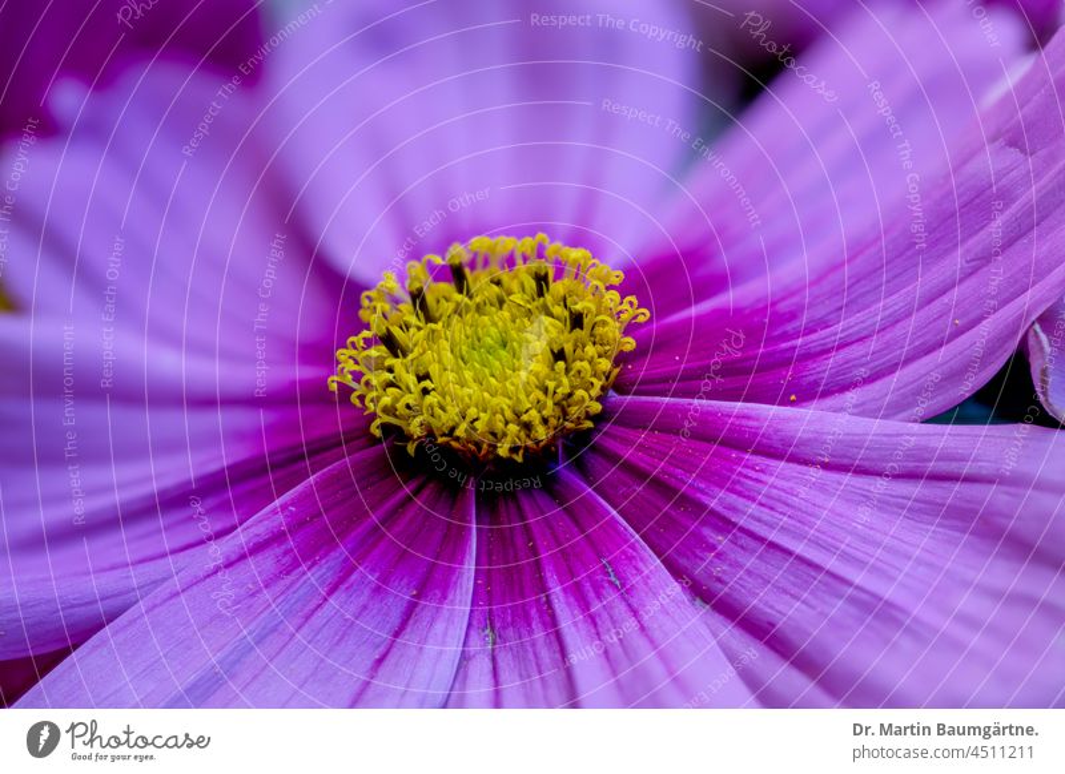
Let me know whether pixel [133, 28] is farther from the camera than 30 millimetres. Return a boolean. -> True
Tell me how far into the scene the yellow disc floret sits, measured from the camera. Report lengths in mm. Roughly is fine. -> Around 63 millimetres
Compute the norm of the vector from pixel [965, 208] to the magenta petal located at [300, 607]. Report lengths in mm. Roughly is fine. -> Around 32 millimetres
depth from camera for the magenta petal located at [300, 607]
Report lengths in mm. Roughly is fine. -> Around 61 millimetres
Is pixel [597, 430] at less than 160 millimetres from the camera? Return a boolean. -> True
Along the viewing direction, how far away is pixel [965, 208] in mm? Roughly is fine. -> Around 63 millimetres
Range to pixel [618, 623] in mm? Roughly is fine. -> Around 60 millimetres
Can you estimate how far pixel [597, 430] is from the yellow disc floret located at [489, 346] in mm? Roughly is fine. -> Around 6 millimetres
